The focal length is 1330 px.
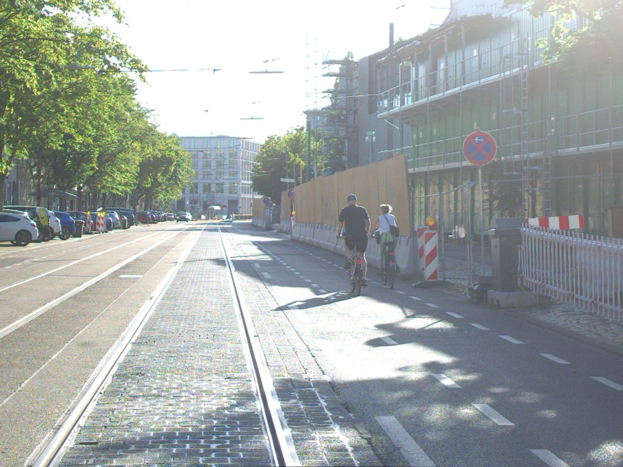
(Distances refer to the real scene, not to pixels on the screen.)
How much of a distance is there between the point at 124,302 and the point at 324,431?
12.4 meters

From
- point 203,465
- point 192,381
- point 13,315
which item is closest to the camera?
point 203,465

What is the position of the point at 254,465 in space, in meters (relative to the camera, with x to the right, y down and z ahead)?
(-0.34, 1.40, 8.15)

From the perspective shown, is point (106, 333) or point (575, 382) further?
point (106, 333)

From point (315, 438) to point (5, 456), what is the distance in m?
2.10

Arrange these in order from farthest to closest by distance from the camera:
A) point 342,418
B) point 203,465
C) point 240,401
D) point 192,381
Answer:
point 192,381
point 240,401
point 342,418
point 203,465

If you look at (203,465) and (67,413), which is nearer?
(203,465)

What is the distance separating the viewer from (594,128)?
1624 inches

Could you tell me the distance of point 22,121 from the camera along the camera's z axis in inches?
2410

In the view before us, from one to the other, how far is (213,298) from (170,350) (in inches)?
324

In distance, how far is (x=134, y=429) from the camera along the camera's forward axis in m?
9.32

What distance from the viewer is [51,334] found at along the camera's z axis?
1611cm

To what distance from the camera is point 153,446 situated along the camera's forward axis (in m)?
8.78

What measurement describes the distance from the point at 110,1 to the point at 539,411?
33624mm

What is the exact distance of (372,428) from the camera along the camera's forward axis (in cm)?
949

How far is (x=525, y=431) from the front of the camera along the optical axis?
31.5ft

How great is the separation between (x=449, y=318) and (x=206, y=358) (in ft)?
21.7

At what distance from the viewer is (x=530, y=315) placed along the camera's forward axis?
20.2m

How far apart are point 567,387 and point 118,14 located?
107 ft

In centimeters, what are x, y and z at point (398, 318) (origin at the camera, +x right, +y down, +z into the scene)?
(126, 123, 1929)

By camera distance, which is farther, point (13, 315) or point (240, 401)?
point (13, 315)

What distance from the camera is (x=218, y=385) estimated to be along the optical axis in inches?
457

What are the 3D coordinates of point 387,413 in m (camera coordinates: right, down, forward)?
(0.58, 1.37, 10.24)
